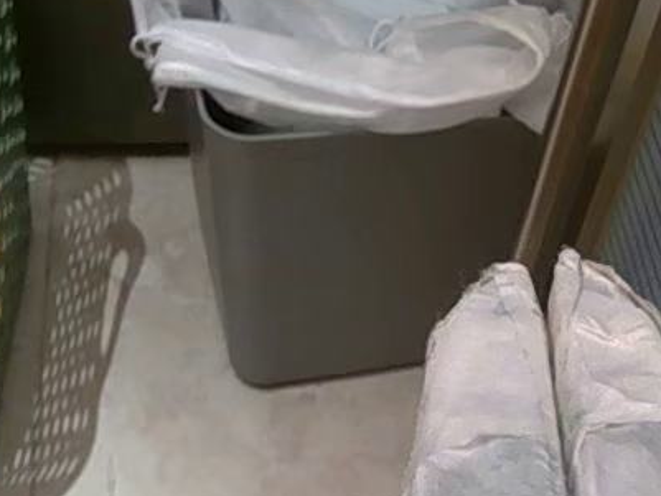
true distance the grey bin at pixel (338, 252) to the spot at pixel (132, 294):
26cm
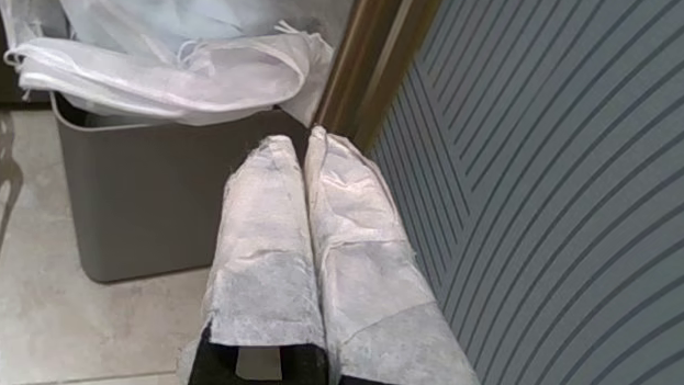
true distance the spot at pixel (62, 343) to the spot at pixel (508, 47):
58cm
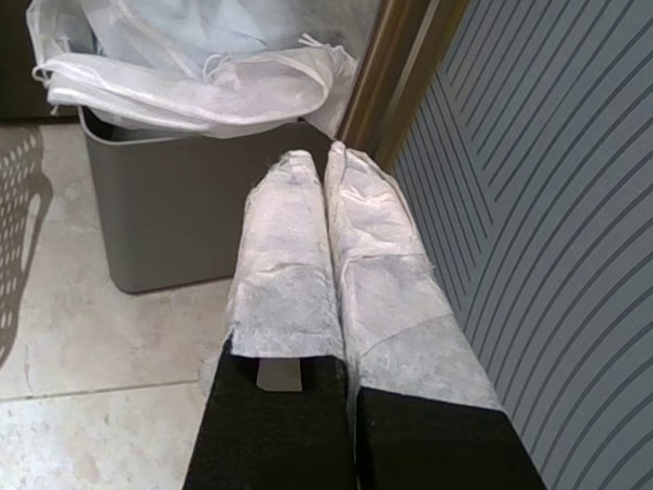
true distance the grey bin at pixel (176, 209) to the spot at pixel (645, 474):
47cm
